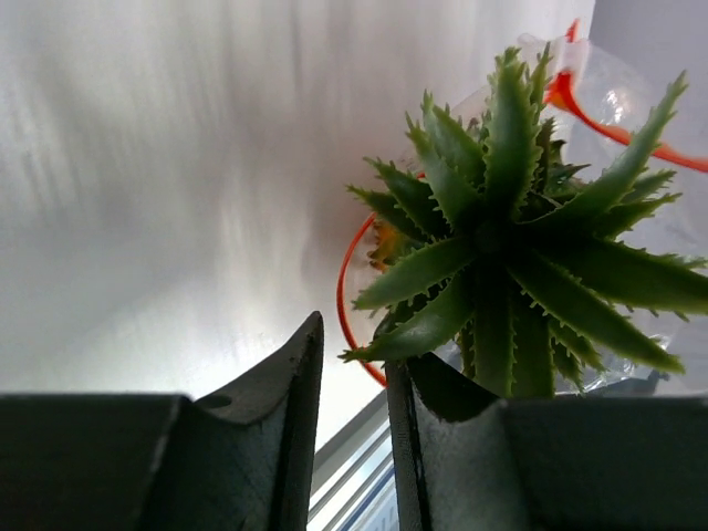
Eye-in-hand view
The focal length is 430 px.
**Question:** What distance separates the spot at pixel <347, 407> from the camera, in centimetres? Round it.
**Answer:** 27 centimetres.

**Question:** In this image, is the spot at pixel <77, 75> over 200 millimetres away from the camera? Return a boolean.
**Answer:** False

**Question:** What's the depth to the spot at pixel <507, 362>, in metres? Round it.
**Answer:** 0.11 metres.

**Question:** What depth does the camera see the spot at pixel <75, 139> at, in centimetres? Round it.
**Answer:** 11 centimetres.

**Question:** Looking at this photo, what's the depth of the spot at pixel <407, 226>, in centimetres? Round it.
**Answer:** 14 centimetres.

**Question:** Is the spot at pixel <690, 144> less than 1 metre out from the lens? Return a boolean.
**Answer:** True

